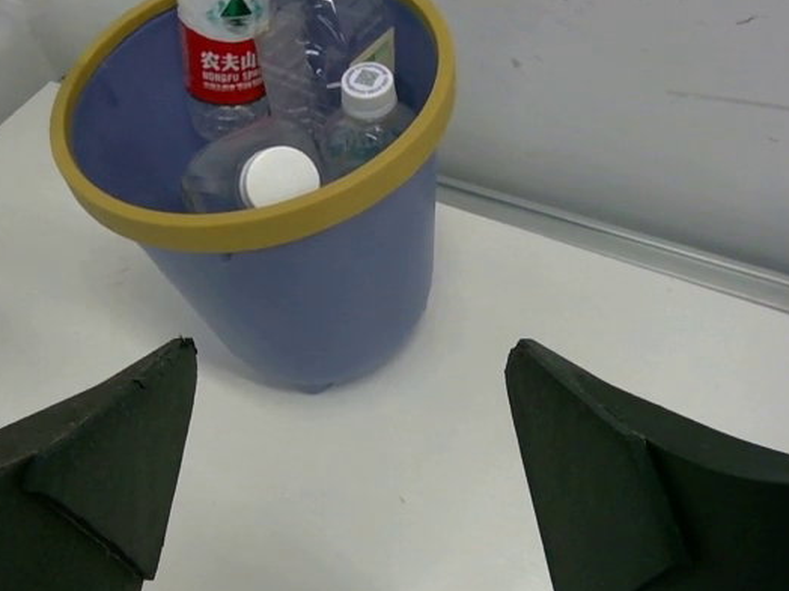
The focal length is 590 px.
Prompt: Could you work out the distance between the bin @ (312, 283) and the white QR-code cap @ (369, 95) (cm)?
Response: 11.4 cm.

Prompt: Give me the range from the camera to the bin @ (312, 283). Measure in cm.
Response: 35.6 cm.

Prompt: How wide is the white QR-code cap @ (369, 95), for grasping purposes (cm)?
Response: 2.9 cm.

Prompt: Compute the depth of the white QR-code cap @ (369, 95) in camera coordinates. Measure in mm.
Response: 324 mm.

